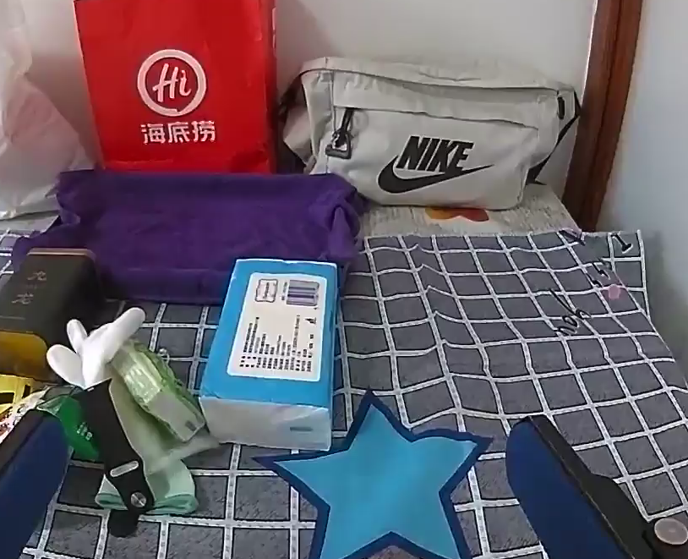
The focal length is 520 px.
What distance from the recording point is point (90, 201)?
1.930 ft

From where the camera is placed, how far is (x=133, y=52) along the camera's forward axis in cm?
53.3

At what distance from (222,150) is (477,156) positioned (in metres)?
0.314

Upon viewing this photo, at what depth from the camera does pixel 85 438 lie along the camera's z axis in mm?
304

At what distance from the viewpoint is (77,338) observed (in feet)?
1.185

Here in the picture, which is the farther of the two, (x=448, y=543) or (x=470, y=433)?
(x=470, y=433)

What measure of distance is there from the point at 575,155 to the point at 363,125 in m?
0.399

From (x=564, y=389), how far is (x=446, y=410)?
0.117 m

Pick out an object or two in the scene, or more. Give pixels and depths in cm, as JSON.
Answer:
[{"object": "checked cloth", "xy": [488, 333], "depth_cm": 46.8}]

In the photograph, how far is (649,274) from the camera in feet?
2.123

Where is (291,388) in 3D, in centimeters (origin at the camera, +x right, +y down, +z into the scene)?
(-3.4, 7.3, 34.1)

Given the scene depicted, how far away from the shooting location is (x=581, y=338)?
46.3 centimetres

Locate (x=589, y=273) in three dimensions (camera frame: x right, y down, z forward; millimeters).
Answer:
(283, -5, 552)

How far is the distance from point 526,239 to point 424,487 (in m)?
0.366

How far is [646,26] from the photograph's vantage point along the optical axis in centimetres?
58.6

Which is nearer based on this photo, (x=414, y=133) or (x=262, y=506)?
(x=262, y=506)

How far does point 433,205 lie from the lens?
25.83 inches

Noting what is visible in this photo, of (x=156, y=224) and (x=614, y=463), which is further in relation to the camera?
(x=156, y=224)
